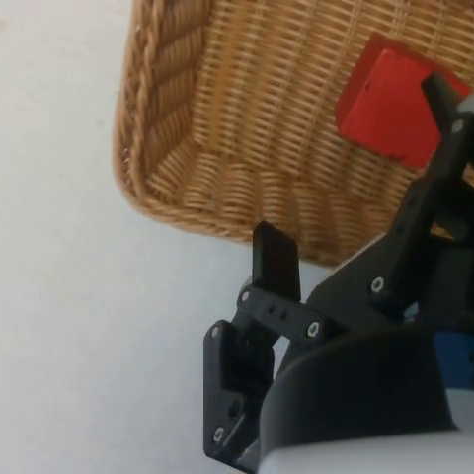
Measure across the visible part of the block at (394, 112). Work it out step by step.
Physical span ≈ 5.5 cm
Opposite edges: (373, 152), (424, 57)
Span in the image = √((424 − 373)² + (152 − 57)²) = 108 px
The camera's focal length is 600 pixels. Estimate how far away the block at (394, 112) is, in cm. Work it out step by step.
Depth = focal length × physical span / span in the image = 600 × 5.5 / 108 = 30.6 cm
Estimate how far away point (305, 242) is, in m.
0.35
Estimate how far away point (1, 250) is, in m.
0.43
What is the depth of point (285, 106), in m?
0.36
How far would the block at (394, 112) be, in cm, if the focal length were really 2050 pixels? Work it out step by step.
Depth = focal length × physical span / span in the image = 2050 × 5.5 / 108 = 104.4 cm
